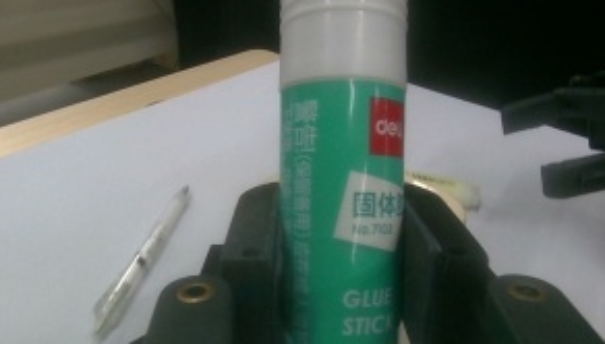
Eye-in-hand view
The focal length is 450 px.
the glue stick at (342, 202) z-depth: 3.4 in
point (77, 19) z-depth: 58.6 in
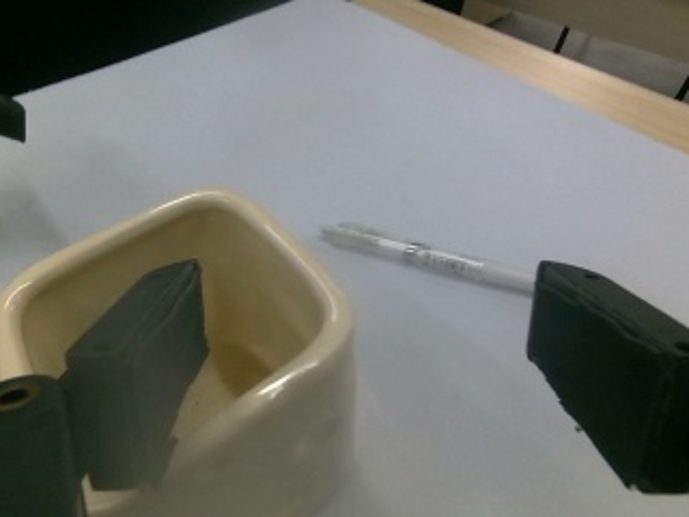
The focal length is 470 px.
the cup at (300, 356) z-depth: 4.4 in
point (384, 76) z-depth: 16.0 in
